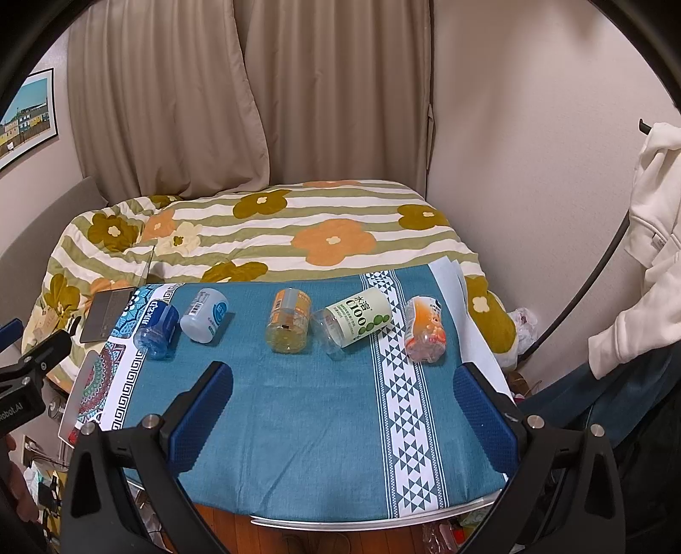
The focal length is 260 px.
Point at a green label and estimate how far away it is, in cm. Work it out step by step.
Location: (356, 322)
Opposite edges: (352, 295), (369, 333)
Span in pixels = √((369 - 352)² + (333 - 295)²) = 42 px
Real span ≈ 5.8 cm
Distance = focal length · real span / span in pixels = 260 · 5.8 / 42 = 35.9 cm
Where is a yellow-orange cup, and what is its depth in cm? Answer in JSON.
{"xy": [288, 322], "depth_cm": 34.6}
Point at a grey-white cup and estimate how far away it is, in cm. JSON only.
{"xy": [204, 315], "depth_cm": 36.2}
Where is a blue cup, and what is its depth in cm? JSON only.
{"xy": [156, 326], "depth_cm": 34.1}
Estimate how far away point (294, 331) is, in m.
0.34
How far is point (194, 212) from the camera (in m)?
1.10
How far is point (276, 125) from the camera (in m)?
1.19
